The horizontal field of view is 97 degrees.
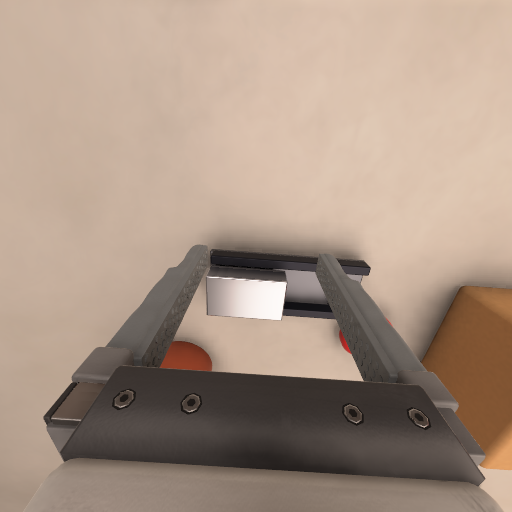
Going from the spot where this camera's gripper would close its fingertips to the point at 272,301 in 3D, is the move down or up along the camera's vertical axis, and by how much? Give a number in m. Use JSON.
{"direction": "down", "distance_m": 0.049}

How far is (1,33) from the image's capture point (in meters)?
0.21

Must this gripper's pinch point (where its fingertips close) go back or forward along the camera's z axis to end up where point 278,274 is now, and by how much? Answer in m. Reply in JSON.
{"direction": "forward", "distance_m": 0.092}

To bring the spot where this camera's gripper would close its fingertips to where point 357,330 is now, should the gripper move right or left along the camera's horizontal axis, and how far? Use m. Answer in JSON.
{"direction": "right", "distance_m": 0.039}

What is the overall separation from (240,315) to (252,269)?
56 mm

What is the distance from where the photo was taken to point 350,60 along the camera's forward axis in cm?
21.6

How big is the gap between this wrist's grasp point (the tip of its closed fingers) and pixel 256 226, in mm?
123

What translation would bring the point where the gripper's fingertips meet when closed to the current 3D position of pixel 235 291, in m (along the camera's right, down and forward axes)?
(-0.028, 0.037, 0.084)

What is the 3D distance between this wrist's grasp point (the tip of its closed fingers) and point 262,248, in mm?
130

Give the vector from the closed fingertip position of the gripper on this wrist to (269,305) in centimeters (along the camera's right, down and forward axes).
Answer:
(1.1, 5.4, 9.1)

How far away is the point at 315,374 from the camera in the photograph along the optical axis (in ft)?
1.28

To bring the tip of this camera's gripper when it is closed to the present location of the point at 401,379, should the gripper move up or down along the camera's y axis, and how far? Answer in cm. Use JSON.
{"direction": "down", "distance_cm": 3.7}

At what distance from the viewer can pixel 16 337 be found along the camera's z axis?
0.37 meters

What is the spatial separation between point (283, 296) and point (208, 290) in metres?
0.08

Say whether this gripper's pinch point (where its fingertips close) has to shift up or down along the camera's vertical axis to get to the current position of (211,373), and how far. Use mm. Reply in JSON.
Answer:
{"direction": "down", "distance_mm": 28}

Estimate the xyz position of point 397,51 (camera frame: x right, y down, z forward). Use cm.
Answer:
(13.3, -19.2, 21.2)

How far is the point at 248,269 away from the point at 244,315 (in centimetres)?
5.4

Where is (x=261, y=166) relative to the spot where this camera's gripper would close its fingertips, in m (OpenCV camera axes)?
(0.001, -0.104, 0.088)

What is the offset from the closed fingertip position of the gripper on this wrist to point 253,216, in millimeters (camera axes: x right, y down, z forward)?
(-8, -52, 112)

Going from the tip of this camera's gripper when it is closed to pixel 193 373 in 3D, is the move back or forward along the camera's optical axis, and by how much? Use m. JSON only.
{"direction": "back", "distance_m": 0.110}
